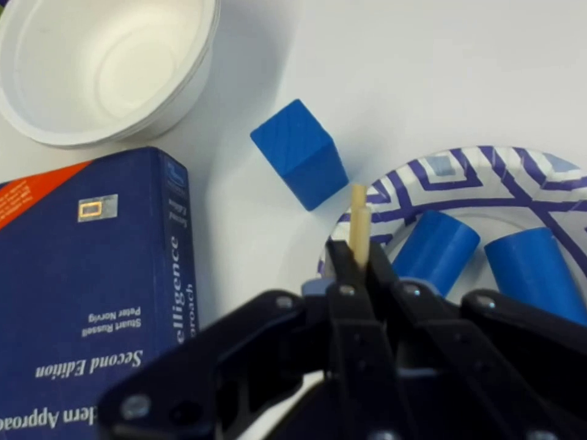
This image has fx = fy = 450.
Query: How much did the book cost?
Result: Can't tell from the photo.
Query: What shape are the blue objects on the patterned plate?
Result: Cylinders.
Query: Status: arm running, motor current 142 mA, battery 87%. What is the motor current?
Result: 142 mA.
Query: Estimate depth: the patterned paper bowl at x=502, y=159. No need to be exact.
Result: Approximately 211 mm
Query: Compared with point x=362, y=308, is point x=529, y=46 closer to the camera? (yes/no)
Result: No
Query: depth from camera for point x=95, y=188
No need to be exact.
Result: Approximately 245 mm
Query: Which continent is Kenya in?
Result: Africa.
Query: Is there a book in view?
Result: Yes, there is.
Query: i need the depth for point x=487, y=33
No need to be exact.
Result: Approximately 261 mm
